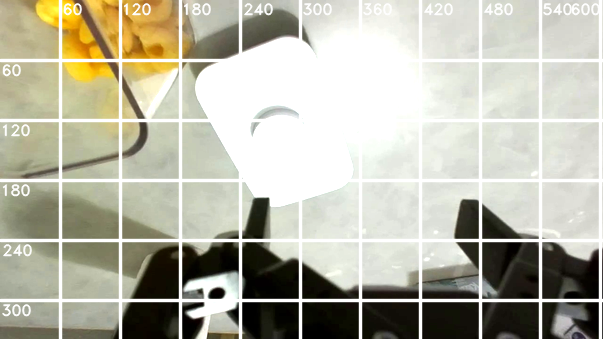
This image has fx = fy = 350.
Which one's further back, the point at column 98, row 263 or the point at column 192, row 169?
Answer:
point at column 98, row 263
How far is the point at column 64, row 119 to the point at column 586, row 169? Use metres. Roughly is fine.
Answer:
0.56
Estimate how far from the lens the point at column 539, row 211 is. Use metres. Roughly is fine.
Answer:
0.43
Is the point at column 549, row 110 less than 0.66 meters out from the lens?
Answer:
Yes.
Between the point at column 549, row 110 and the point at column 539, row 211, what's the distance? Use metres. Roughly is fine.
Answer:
0.14
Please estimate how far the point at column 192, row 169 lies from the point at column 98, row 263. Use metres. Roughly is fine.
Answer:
0.21
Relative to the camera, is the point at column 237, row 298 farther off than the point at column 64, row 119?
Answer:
No.
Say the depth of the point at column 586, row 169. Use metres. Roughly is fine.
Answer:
0.40
